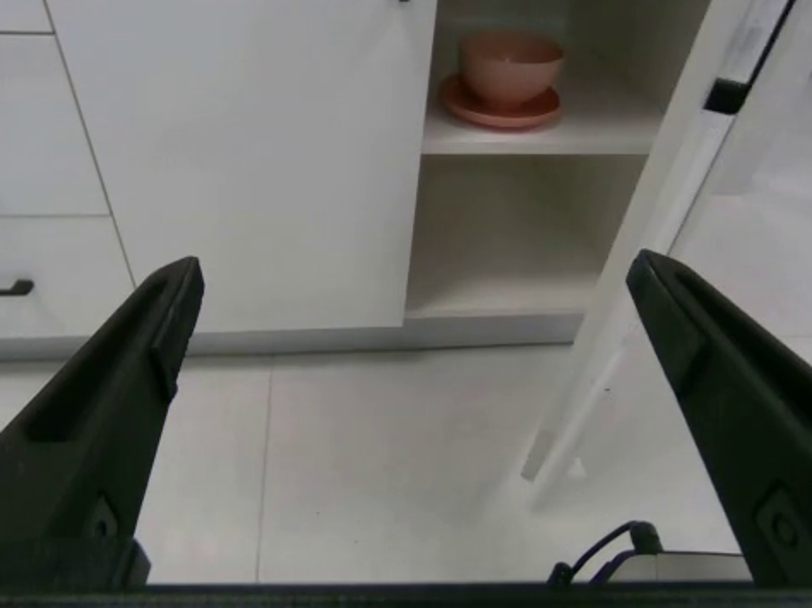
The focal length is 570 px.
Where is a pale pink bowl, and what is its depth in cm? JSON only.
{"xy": [494, 69], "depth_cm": 72.1}
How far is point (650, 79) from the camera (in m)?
0.832
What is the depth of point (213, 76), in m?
0.600
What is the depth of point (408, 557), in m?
0.723
